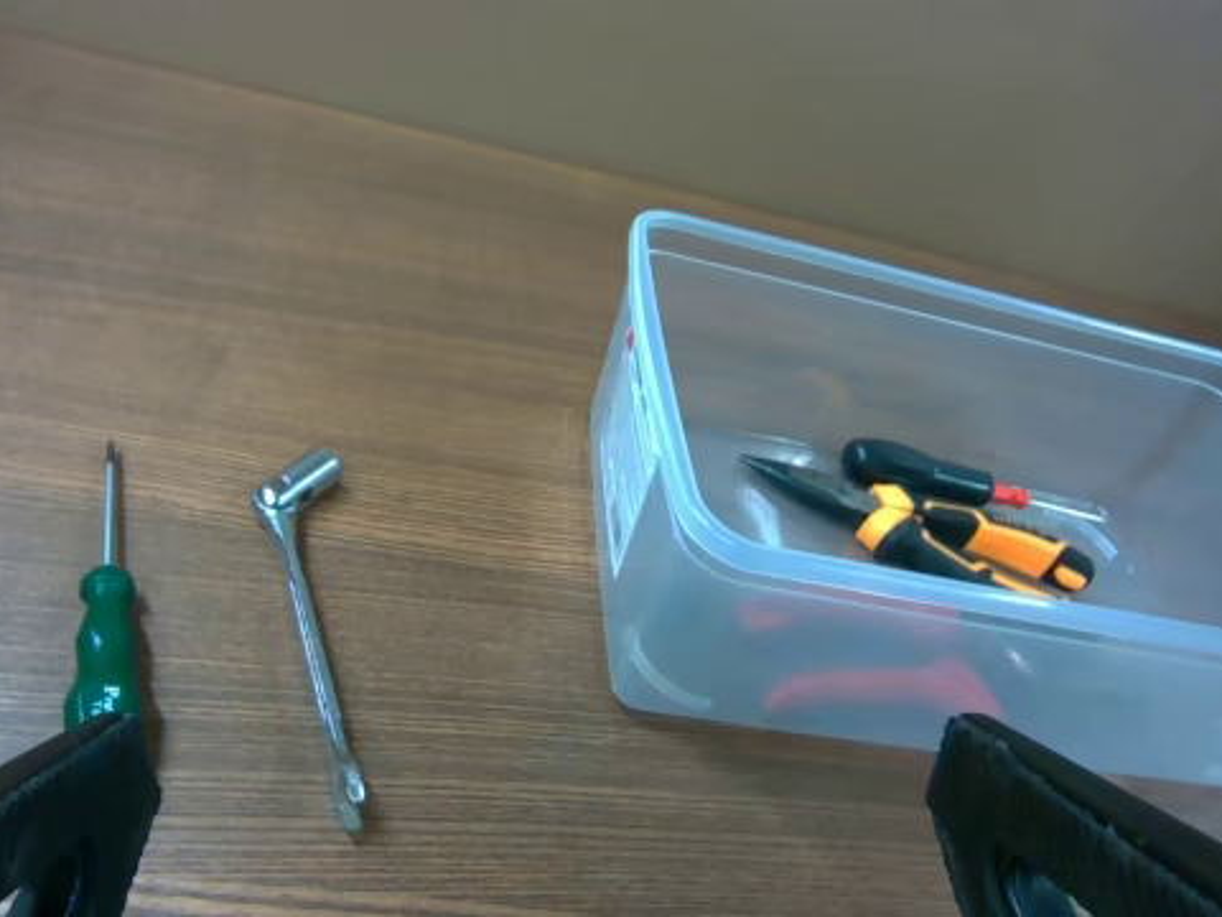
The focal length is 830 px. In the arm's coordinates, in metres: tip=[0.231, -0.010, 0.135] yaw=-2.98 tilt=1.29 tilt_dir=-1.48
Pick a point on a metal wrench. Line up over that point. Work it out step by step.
Metal wrench: at (288, 492)
Going straight down, the gripper lands: below the picture
Gap right in the picture: about -0.059 m
Gap up in the picture: about 0.162 m
Picture right, in the arm's axes = (cos(yaw), sin(yaw)) = (cos(-2.98), sin(-2.98)) = (-0.987, -0.161)
Picture up, in the arm's axes = (-sin(yaw), cos(yaw)) = (0.161, -0.987)
Move = gap right * picture right + gap up * picture up = -0.059 * (-0.987, -0.161) + 0.162 * (0.161, -0.987) = (0.084, -0.150) m
New position = tip + move = (0.231, -0.010) + (0.084, -0.150) = (0.315, -0.160) m
Distance to move = sqrt(0.084^2 + (-0.150)^2) = 0.172 m
Lined up before the move (within 0.02 m)? 0.172 >= 0.02, so no
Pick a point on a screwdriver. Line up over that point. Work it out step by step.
Screwdriver: at (879, 459)
Going straight down, the gripper lands: below the picture
Gap right in the picture: about 0.194 m
Gap up in the picture: about 0.239 m
Picture right, in the arm's axes = (cos(yaw), sin(yaw)) = (cos(-2.98), sin(-2.98)) = (-0.987, -0.161)
Picture up, in the arm's axes = (-sin(yaw), cos(yaw)) = (0.161, -0.987)
Move = gap right * picture right + gap up * picture up = 0.194 * (-0.987, -0.161) + 0.239 * (0.161, -0.987) = (-0.153, -0.267) m
New position = tip + move = (0.231, -0.010) + (-0.153, -0.267) = (0.078, -0.277) m
Distance to move = sqrt((-0.153)^2 + (-0.267)^2) = 0.308 m
Lined up before the move (within 0.02 m)? 0.308 >= 0.02, so no
